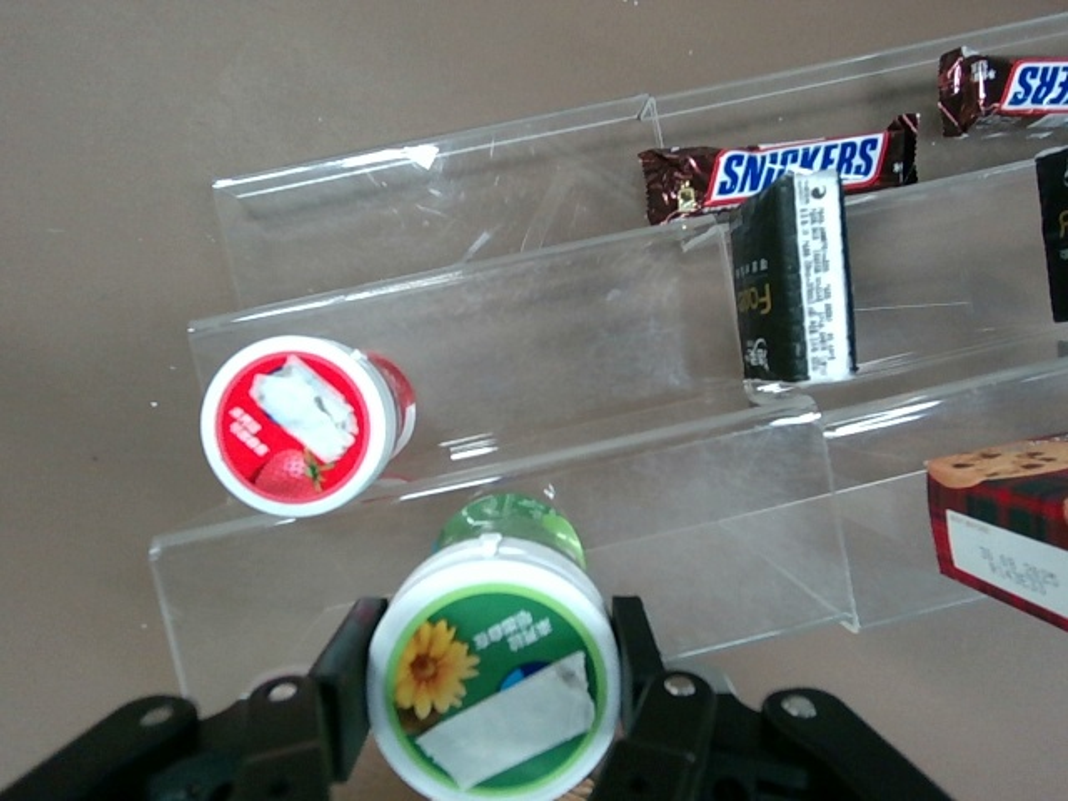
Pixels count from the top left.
- the green flower label depth (from camera): 129 millimetres
- required jaw opening for the green flower label: 43 millimetres
